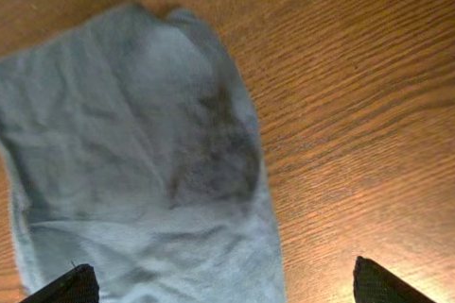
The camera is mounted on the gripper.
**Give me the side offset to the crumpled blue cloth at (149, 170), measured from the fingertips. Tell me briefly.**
0.039 m left, approximately.

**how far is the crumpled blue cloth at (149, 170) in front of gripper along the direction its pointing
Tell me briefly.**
Something like 0.100 m.

